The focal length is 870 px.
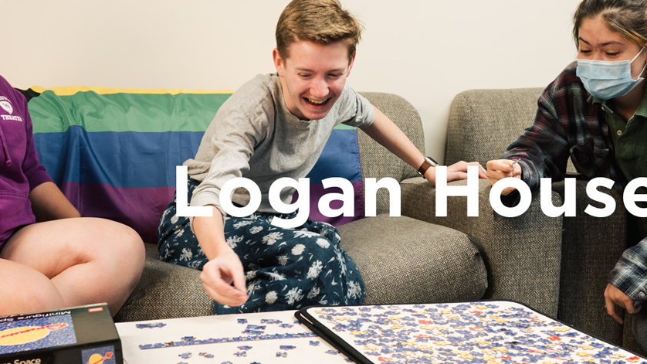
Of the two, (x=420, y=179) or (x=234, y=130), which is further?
(x=420, y=179)

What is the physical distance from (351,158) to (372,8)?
0.66 metres

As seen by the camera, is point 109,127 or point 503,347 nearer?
point 503,347

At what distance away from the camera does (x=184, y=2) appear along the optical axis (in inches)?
114

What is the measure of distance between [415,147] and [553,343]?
49.4 inches

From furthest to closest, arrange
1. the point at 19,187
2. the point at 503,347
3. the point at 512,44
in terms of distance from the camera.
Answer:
1. the point at 512,44
2. the point at 19,187
3. the point at 503,347

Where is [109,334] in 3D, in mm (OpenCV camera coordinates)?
(-267, 191, 1131)

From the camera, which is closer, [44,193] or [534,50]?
[44,193]

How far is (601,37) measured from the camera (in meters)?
1.96

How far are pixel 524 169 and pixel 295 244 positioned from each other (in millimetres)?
637

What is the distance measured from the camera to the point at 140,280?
1.98m

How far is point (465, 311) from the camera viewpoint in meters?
1.41

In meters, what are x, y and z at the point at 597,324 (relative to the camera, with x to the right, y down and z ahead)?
(0.72, 0.38, 2.23)

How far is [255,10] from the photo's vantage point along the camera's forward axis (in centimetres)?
292

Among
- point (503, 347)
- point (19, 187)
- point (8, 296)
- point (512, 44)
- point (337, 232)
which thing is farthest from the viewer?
point (512, 44)

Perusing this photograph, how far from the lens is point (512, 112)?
9.13 ft

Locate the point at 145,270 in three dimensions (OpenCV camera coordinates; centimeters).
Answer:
(-40, 20, 204)

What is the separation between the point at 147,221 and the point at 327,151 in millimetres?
536

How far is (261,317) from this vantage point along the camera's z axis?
1389 mm

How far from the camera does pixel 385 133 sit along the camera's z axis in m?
2.34

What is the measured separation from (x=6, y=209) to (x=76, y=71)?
111 centimetres

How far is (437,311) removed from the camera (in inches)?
55.2

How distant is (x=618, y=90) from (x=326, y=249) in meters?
0.78
